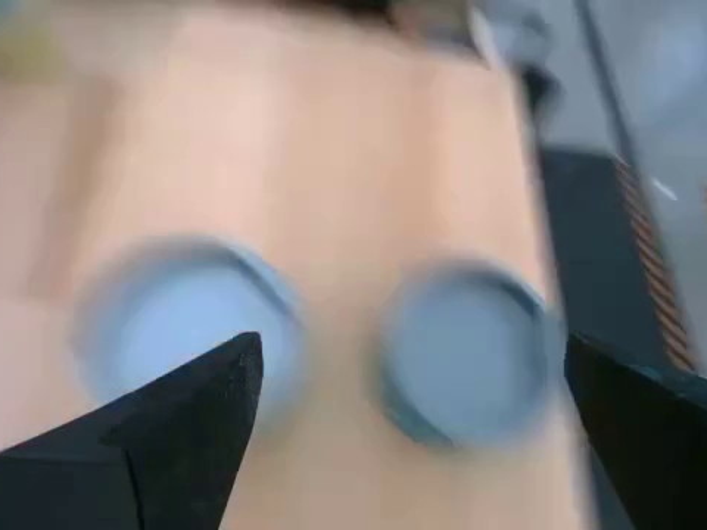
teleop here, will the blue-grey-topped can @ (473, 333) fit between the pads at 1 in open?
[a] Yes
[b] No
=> b
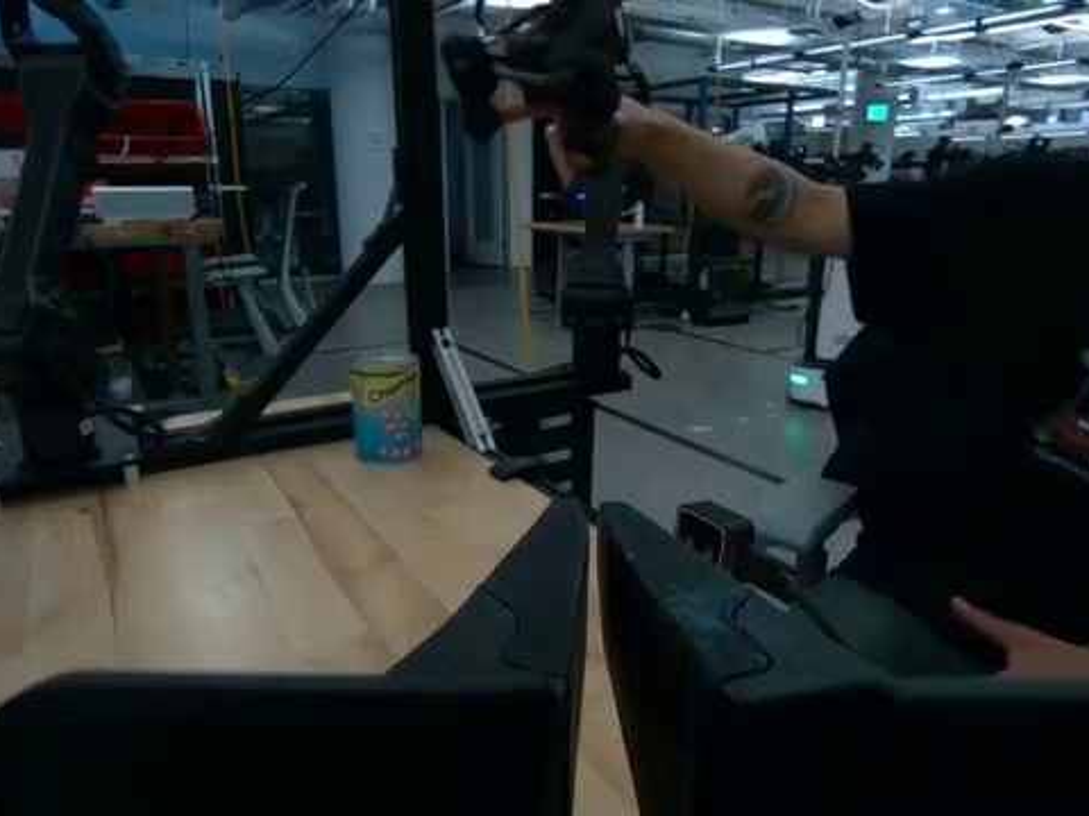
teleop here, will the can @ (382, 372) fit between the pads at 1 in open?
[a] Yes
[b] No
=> b
